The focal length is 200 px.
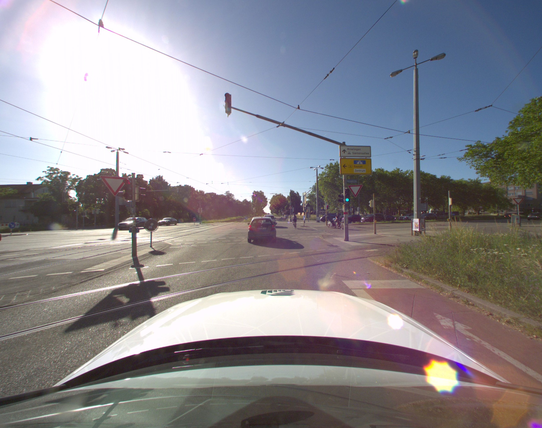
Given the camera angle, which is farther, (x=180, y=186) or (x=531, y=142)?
(x=180, y=186)

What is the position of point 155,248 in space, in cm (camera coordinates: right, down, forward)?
(-612, 181, 1039)

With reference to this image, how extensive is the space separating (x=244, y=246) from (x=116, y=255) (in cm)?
550

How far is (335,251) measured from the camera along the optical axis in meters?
8.87

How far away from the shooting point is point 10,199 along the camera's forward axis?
47453 millimetres

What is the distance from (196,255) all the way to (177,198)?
65.5m

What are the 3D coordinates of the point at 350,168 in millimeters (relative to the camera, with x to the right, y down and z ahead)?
(4547, -2659, 12247)

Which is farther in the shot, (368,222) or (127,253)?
(368,222)

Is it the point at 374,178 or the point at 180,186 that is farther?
the point at 180,186

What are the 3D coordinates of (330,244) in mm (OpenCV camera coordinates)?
(3047, 1730, 11079)

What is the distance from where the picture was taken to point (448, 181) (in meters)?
72.4

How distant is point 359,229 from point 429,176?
71.4 metres

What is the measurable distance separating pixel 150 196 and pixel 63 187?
49.2 ft

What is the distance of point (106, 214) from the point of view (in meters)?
49.5

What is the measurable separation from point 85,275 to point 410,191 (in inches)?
2955

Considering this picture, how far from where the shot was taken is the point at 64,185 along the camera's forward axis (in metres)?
41.0

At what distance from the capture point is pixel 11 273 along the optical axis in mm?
6025

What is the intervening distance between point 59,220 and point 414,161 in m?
65.8

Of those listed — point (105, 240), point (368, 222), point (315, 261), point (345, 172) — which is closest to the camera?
point (315, 261)

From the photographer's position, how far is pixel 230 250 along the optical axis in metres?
9.48

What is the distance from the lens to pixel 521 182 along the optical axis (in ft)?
123

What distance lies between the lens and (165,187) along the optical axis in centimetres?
7608

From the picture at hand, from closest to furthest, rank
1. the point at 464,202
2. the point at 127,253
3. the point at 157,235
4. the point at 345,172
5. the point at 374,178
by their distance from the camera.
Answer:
1. the point at 127,253
2. the point at 345,172
3. the point at 157,235
4. the point at 374,178
5. the point at 464,202
